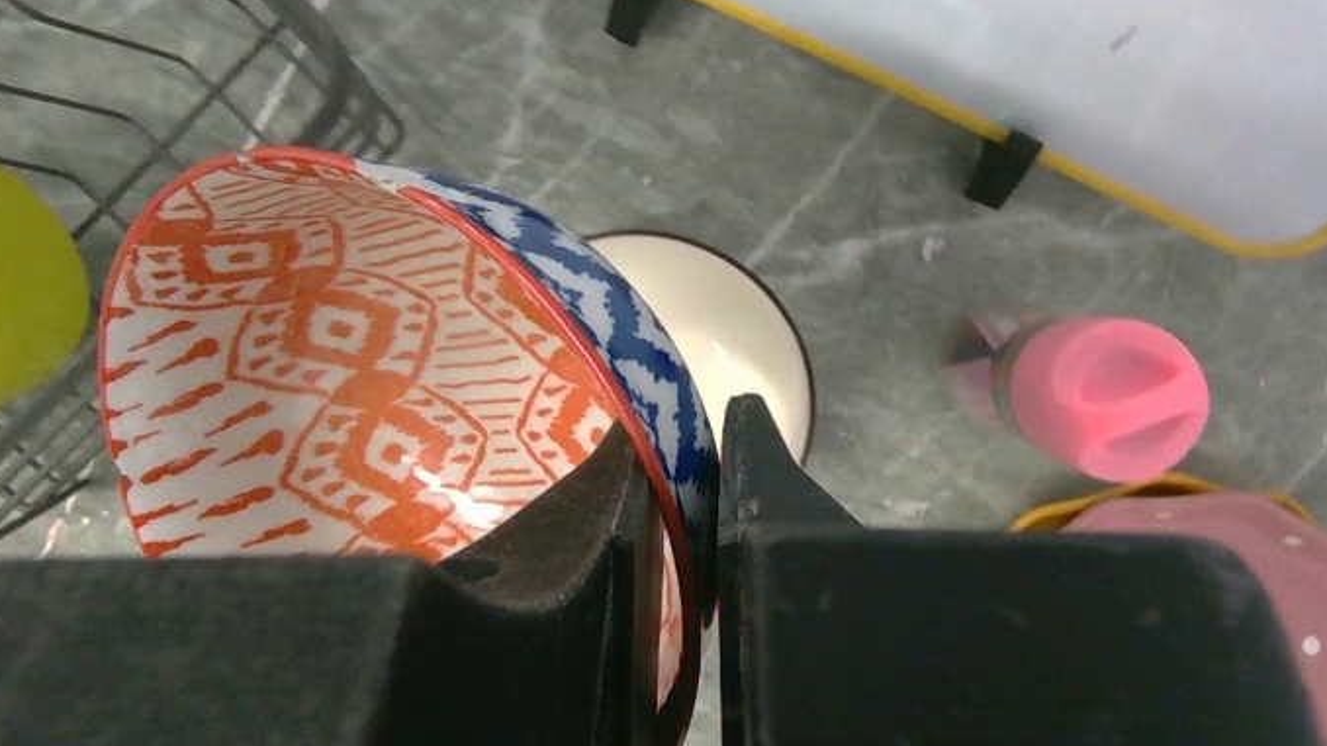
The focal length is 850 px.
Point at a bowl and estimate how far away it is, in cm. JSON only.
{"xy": [378, 351], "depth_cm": 17.1}
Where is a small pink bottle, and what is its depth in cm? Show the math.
Location: (1087, 384)
Edges: (1075, 466), (1082, 318)
Size in pixels = √((1082 − 1075)² + (466 − 318)²) = 148 px
Actual size ≈ 3.8 cm
Depth = focal length × actual size / size in pixels = 850 × 3.8 / 148 = 21.8 cm
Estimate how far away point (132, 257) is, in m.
0.135
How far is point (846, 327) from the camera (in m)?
0.338
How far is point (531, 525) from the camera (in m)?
0.086
